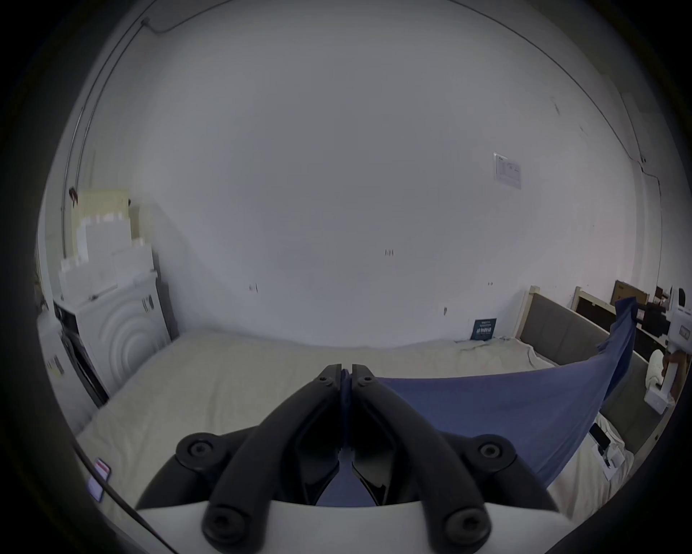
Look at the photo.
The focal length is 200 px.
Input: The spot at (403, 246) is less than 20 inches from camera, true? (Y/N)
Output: N
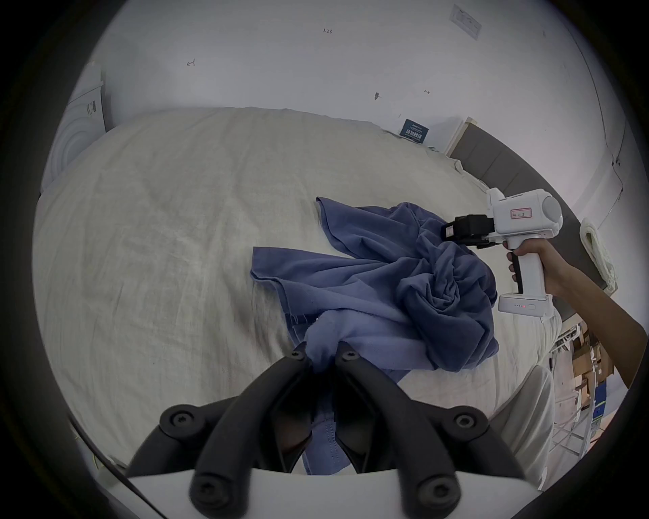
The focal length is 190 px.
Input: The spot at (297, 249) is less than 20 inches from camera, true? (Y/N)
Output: Y
